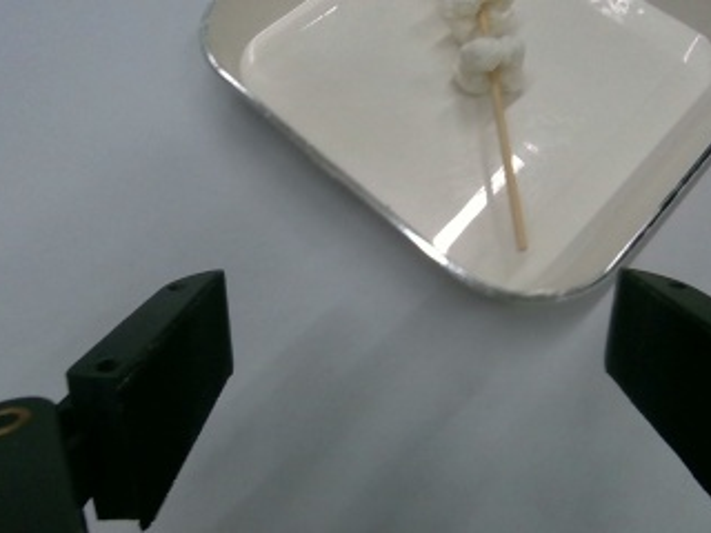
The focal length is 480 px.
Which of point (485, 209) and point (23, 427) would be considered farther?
point (485, 209)

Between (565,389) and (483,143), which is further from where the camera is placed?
(483,143)

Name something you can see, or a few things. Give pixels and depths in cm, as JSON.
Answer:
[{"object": "skewer", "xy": [507, 156], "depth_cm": 15.4}, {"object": "tray", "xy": [678, 180], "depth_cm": 13.1}]

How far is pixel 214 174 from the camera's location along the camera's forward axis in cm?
15.6

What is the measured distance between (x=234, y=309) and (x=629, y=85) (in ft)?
0.500

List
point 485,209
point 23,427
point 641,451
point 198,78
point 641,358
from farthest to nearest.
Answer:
point 198,78
point 485,209
point 641,451
point 641,358
point 23,427

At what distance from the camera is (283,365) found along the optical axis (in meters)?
0.132

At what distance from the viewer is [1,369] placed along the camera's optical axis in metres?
0.134

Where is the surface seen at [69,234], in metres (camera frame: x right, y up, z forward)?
(-0.087, 0.010, 0.149)

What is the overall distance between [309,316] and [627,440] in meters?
0.090

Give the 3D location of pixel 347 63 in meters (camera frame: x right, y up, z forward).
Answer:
(-0.003, 0.072, 0.170)

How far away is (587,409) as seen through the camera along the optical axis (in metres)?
0.126

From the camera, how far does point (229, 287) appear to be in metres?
0.141

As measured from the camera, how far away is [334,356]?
0.436 ft

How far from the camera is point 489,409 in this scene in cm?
12.6

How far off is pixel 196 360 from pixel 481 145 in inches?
4.47

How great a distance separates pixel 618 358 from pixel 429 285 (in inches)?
2.26

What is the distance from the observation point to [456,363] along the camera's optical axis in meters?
0.131
